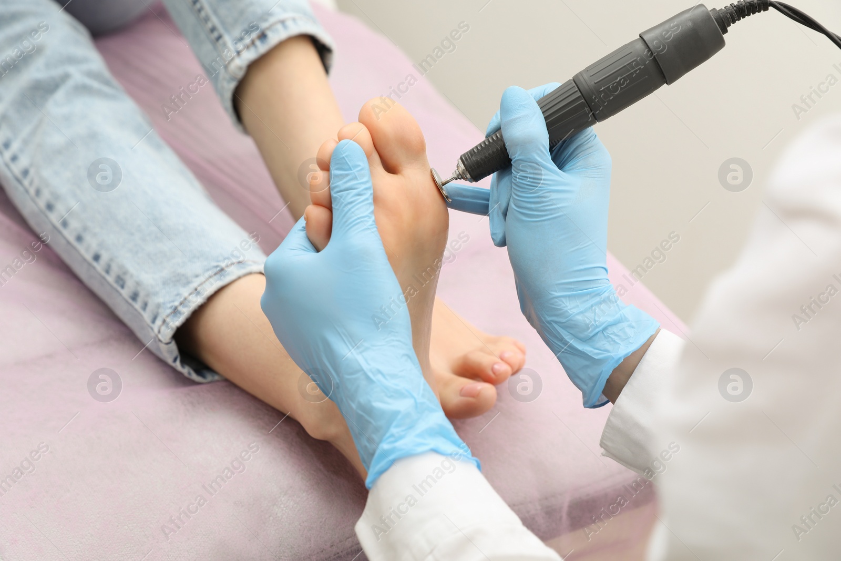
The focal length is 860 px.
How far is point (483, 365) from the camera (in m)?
0.572
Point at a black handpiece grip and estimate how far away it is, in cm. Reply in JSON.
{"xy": [611, 85], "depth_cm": 45.1}
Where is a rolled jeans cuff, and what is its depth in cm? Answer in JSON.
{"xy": [187, 309], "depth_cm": 53.4}
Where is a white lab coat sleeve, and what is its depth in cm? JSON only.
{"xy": [641, 406], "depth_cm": 48.4}
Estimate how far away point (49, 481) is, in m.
0.473
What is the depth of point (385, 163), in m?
0.510
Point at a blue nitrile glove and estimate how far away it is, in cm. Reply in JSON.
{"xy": [349, 327], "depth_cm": 45.8}
